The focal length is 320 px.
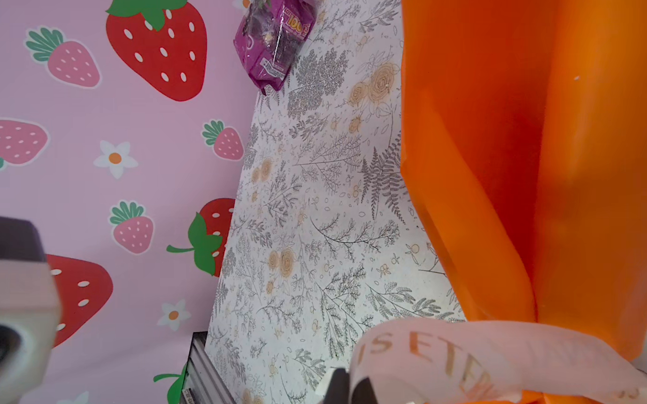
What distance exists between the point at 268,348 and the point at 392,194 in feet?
0.971

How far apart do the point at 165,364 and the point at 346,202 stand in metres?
0.577

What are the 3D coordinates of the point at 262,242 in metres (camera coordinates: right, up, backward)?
(-0.099, -0.065, -0.541)

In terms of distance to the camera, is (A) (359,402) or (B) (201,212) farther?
(B) (201,212)

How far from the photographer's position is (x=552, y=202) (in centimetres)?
12.3

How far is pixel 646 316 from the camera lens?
0.448 feet

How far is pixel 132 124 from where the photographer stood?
2.031 feet

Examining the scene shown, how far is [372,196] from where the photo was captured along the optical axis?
345mm

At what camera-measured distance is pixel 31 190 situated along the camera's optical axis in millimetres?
554

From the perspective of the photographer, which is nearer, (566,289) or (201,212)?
(566,289)

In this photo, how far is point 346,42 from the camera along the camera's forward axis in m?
0.441

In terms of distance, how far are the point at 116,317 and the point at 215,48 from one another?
534 mm

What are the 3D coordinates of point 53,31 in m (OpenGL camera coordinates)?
(-0.426, 0.254, -0.548)

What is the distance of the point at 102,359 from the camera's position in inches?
24.85

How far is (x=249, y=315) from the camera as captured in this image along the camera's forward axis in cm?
53.1

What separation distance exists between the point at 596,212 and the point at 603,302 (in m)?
0.039

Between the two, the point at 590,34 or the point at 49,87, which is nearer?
the point at 590,34

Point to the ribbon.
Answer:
(466, 361)
